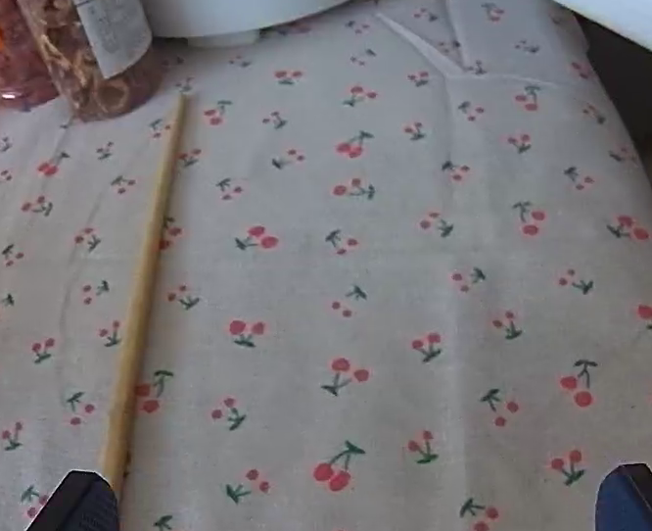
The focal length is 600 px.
Question: Is the spot at (411, 360) nearer than 100 mm to the camera or not? (Y/N)
Answer: N

Question: Is the spot at (603, 36) nearer than 400 mm to the camera or not? (Y/N)
Answer: N

Question: Is the spot at (289, 165) nearer than 250 mm to the camera or not? (Y/N)
Answer: N

